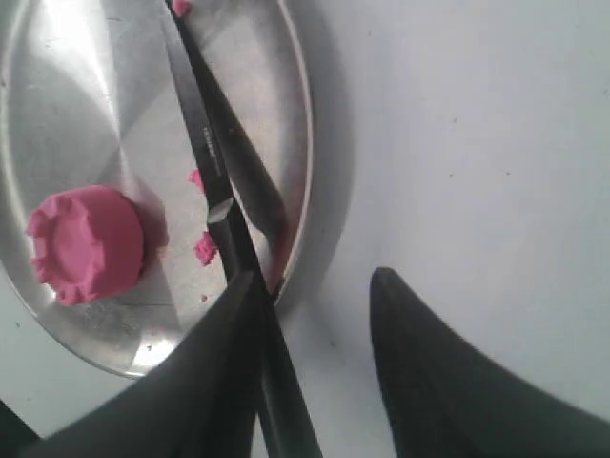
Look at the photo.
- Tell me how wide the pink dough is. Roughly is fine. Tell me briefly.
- I'd put it at 63 mm.
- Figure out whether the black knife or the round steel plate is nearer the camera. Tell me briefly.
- The black knife is closer to the camera.
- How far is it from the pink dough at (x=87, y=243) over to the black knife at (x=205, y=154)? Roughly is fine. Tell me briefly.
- About 83 mm.
